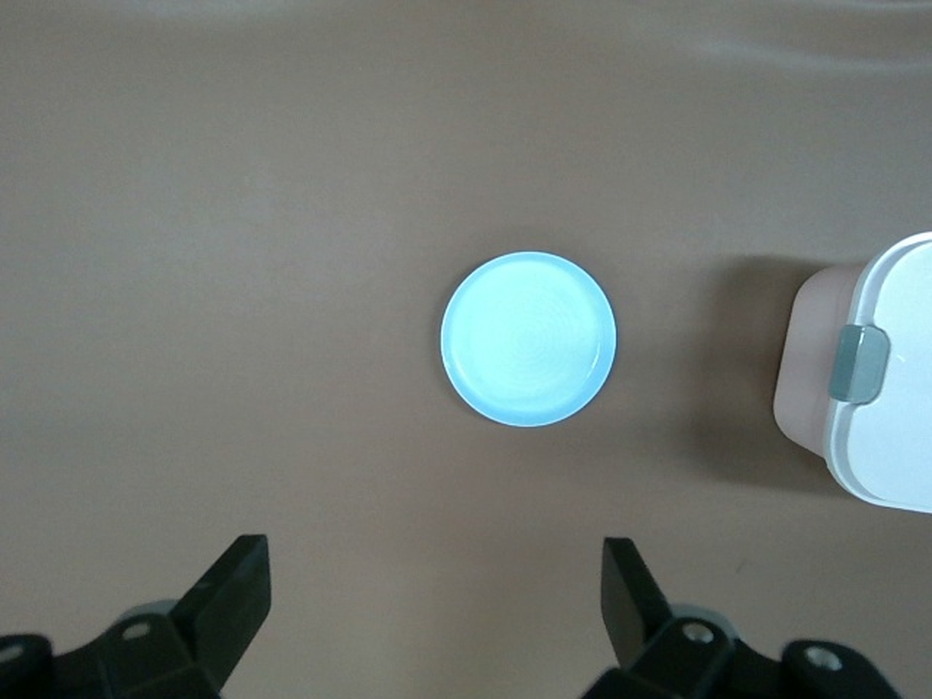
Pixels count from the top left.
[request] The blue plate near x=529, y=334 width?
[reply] Roughly 18.5 centimeters
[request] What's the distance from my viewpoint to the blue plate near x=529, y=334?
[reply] Roughly 61.1 centimeters
